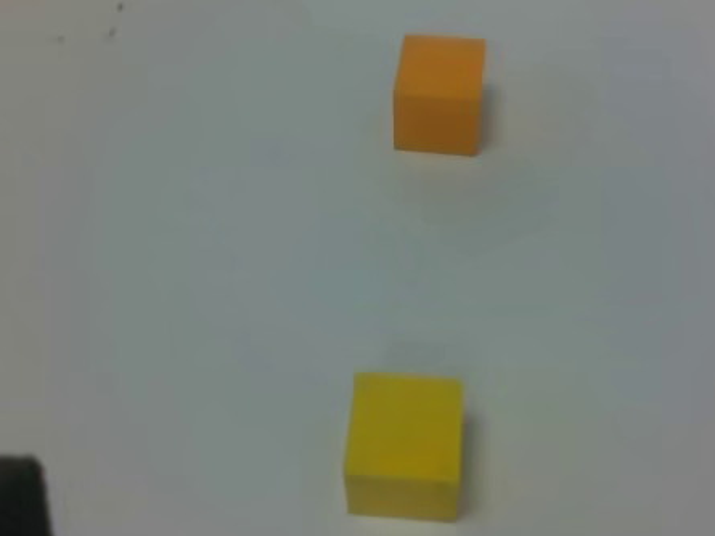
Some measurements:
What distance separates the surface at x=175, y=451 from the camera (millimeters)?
321 millimeters
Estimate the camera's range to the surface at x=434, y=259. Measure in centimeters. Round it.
37 centimeters
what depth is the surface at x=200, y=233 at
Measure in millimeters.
373 millimeters
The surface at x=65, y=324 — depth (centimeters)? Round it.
35 centimeters
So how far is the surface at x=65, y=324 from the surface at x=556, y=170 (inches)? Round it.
8 inches
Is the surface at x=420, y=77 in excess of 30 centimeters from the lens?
Yep
